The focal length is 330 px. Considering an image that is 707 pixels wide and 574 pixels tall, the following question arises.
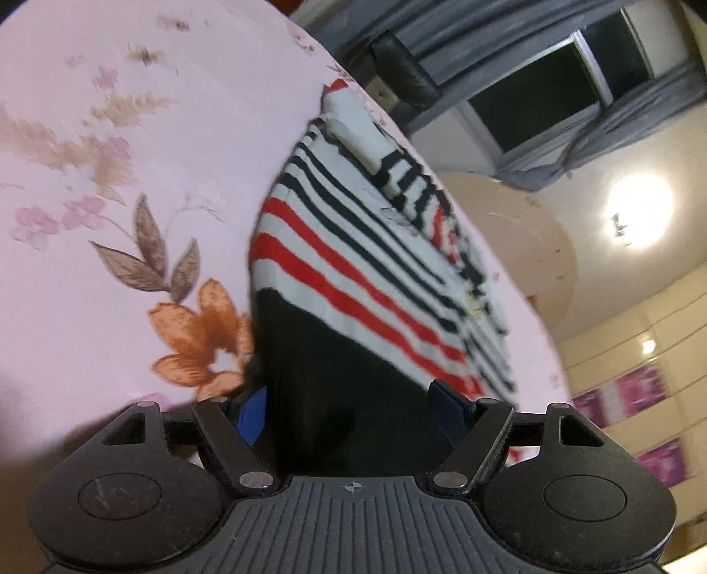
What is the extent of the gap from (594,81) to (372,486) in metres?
2.400

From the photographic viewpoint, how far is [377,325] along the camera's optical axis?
24.4 centimetres

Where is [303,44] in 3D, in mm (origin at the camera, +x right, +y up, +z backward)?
(-85, 446, -420)

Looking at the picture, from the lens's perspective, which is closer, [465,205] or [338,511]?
[338,511]

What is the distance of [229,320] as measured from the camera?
153 mm

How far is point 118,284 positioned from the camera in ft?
0.359

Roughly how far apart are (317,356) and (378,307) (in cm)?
9.0

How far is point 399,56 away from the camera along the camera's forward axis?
1189mm

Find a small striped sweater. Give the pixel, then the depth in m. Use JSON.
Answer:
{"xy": [354, 265], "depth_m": 0.252}

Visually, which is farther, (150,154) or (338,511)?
(150,154)

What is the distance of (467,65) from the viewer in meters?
1.311

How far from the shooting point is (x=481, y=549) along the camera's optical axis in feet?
0.147

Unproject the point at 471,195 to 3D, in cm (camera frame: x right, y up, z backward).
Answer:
(74.4, 71.8, -191.8)

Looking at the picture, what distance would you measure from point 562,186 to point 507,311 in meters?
1.767

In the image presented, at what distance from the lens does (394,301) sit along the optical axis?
0.280 m

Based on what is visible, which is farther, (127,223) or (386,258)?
(386,258)

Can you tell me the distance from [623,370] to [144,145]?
345.4 cm

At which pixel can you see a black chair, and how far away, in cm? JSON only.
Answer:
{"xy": [402, 71], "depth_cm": 124.4}

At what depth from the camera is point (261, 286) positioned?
0.173 meters

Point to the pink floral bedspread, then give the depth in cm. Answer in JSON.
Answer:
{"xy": [111, 177], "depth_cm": 11.8}
